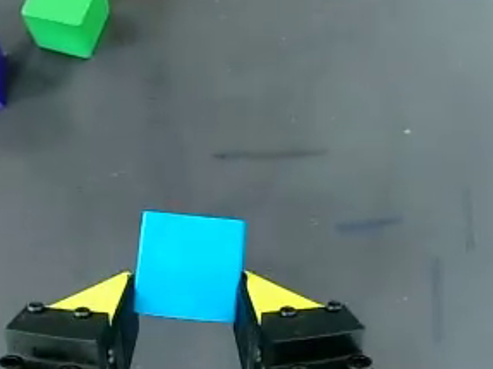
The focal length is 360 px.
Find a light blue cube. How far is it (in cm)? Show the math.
Position in the image: (189, 263)
Endpoints: (135, 262), (245, 272)
Size in the image = sqrt((245 - 135)**2 + (272 - 262)**2) = 110 px
True size ~ 3.2 cm
Depth = focal length * true size / size in the image = 360 * 3.2 / 110 = 10.5 cm
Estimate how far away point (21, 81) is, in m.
0.158
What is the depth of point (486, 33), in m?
0.214
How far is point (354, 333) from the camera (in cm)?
6.8
